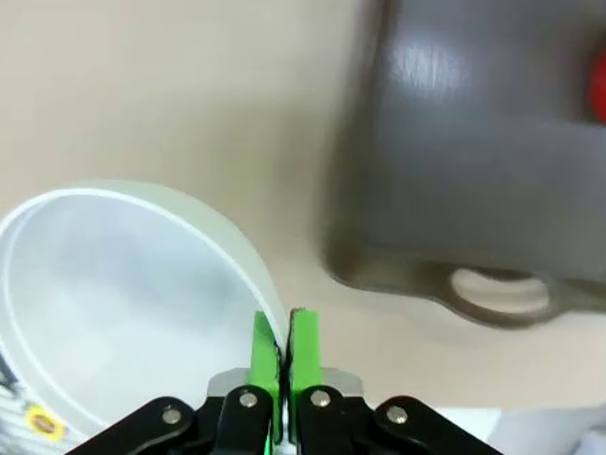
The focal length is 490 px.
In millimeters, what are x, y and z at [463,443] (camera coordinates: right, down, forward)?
(33, 44, 91)

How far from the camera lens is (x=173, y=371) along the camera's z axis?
17.8 cm

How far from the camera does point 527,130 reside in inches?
12.20

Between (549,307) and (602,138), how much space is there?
132 mm

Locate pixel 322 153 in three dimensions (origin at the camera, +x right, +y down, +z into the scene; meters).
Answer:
(0.013, -0.049, 0.322)

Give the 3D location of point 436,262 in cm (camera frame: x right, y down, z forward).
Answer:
(9.7, 2.5, 35.0)

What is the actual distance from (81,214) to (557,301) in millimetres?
339

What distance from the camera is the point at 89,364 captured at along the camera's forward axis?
172 millimetres

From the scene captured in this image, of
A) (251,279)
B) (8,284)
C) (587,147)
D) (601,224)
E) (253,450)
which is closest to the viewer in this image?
(253,450)

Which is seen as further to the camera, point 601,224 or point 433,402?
point 433,402

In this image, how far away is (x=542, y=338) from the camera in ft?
1.259

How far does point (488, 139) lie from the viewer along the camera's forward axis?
31.3 centimetres

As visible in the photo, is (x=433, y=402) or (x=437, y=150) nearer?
(x=437, y=150)

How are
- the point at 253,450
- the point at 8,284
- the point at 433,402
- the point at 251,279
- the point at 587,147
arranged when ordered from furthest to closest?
1. the point at 433,402
2. the point at 587,147
3. the point at 8,284
4. the point at 251,279
5. the point at 253,450

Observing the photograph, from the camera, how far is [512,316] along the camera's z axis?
33.9 centimetres

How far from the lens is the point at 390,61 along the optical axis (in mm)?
293

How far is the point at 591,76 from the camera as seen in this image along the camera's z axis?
11.54 inches

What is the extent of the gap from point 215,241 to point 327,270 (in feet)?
0.667

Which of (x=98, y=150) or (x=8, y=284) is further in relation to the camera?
(x=98, y=150)

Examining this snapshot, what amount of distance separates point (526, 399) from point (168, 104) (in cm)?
39.6

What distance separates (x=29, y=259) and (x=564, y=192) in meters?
0.338

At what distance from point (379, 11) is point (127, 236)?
214mm

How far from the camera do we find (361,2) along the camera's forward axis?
0.930 feet
